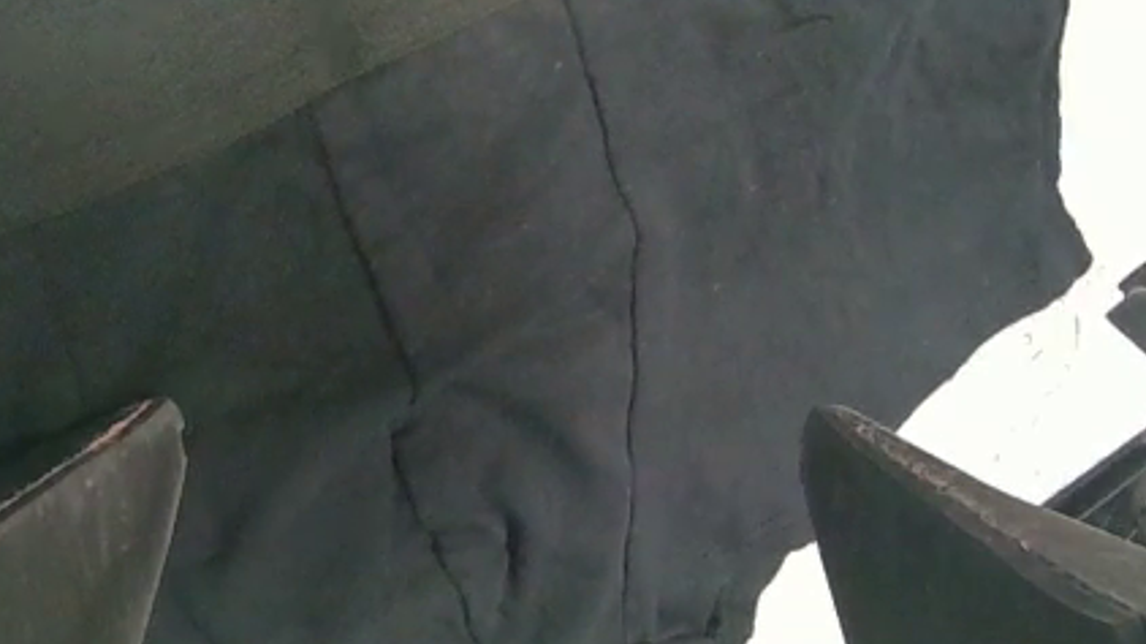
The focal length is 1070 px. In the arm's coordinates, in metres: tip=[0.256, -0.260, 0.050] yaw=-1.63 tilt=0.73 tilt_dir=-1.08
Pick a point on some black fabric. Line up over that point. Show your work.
Black fabric: at (495, 330)
Spot straight below the gripper: (375, 335)
Error right in the picture ≈ 0.023 m
Error up in the picture ≈ -0.008 m
Picture right, in the arm's axes = (cos(yaw), sin(yaw)) = (cos(-1.63), sin(-1.63)) = (-0.059, -0.998)
Picture up, in the arm's axes = (-sin(yaw), cos(yaw)) = (0.998, -0.059)
Move = error right * picture right + error up * picture up = 0.023 * (-0.059, -0.998) + (-0.008) * (0.998, -0.059) = (-0.009, -0.022) m
Target = tip + move = (0.256, -0.260) + (-0.009, -0.022) = (0.247, -0.282) m
Length of the move = sqrt((-0.009)^2 + (-0.022)^2) = 0.024 m
Lined up already (within 0.02 m)? 0.024 >= 0.02, so no
